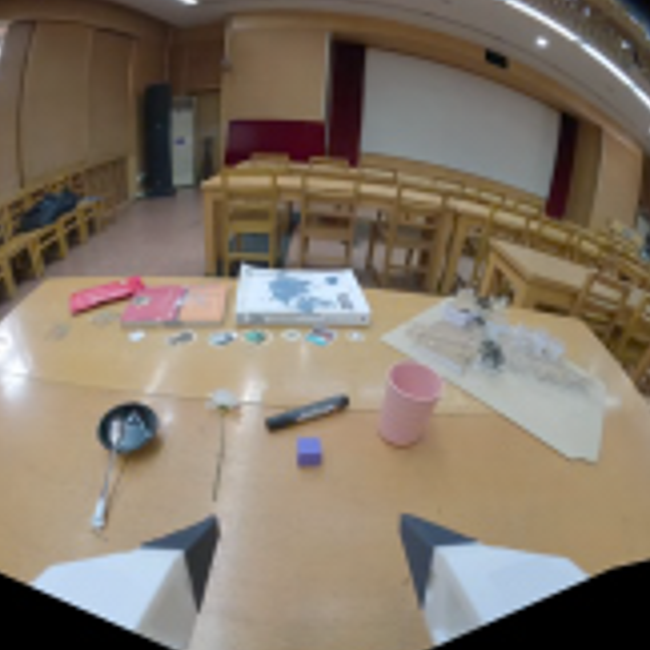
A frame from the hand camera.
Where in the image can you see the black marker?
(306, 415)
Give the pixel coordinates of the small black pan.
(126, 435)
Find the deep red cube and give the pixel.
no deep red cube visible
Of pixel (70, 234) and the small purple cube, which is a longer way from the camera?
pixel (70, 234)
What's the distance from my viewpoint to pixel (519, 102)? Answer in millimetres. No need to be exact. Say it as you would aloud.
four thousand nine hundred sixty-three millimetres
